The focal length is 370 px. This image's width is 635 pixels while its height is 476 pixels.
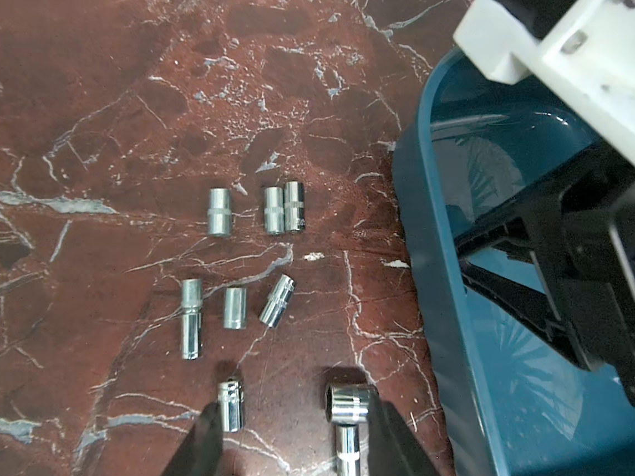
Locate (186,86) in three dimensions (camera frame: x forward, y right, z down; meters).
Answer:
(0.211, -0.078, -0.085)

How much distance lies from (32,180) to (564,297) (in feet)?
0.81

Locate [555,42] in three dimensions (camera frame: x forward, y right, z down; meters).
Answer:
(0.121, 0.077, -0.060)

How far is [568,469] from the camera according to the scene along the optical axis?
0.22m

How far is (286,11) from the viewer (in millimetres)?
229

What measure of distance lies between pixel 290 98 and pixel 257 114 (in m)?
0.02

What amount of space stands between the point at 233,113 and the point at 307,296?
4.27 inches

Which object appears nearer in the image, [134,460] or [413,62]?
[134,460]

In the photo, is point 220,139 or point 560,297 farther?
point 220,139

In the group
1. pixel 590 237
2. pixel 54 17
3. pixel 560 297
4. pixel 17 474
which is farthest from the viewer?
pixel 54 17

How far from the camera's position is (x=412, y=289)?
22.3 centimetres

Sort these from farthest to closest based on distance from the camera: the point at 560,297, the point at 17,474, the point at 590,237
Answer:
the point at 17,474 > the point at 560,297 > the point at 590,237

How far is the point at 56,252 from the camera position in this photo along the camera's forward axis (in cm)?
18.8

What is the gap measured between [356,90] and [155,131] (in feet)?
0.41

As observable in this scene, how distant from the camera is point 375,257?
0.725 ft

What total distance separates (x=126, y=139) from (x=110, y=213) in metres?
0.04

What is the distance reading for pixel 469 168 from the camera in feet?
0.78

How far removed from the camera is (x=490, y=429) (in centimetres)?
15.1

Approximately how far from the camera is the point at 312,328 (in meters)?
0.21

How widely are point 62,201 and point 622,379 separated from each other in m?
0.25

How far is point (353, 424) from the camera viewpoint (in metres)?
0.20

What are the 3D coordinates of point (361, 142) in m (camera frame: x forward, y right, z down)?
(0.228, 0.026, -0.056)

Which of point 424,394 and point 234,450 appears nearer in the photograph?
point 234,450
